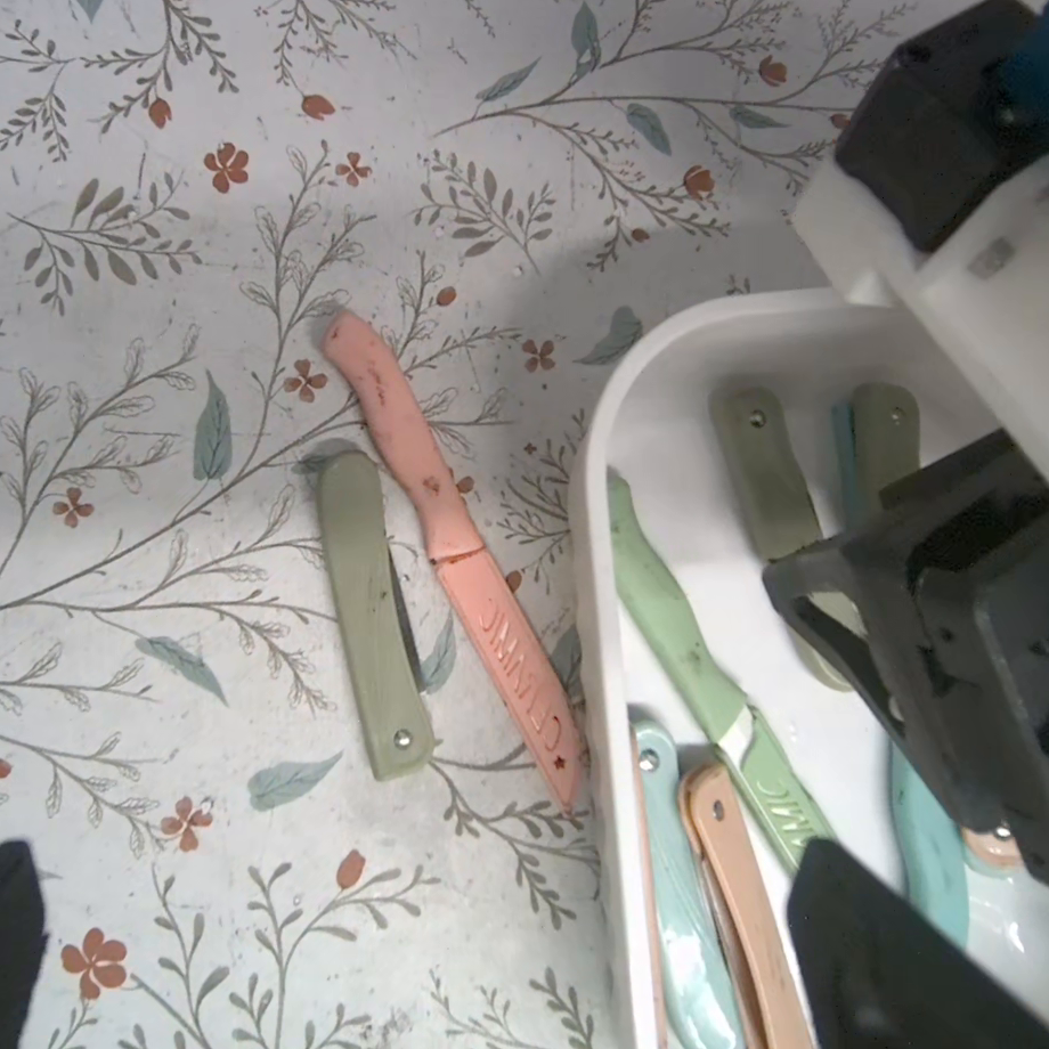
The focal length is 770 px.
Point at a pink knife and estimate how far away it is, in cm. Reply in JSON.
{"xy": [432, 519], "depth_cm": 25.6}
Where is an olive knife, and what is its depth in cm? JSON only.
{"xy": [368, 615], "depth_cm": 24.7}
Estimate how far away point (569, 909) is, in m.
0.248
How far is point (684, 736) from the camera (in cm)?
25.4
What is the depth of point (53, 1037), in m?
0.235
